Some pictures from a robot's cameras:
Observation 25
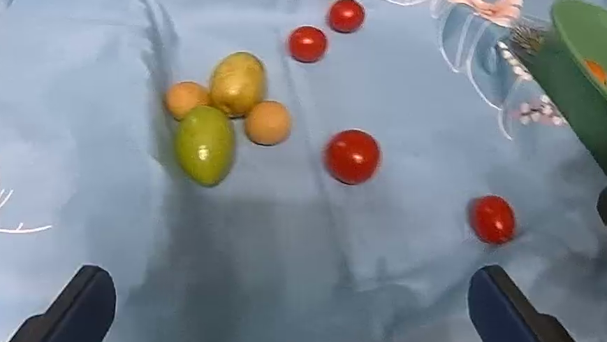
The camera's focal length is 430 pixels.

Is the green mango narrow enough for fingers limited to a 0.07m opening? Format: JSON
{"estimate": true}

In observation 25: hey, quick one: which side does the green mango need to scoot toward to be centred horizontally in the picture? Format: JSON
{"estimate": "right"}

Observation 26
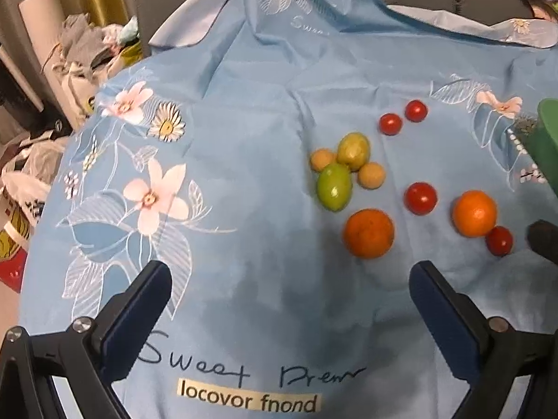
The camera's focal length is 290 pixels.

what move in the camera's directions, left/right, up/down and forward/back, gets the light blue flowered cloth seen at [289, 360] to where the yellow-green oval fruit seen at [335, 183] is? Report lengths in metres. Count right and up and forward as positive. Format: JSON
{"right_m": 0.040, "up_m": 0.125, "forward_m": 0.078}

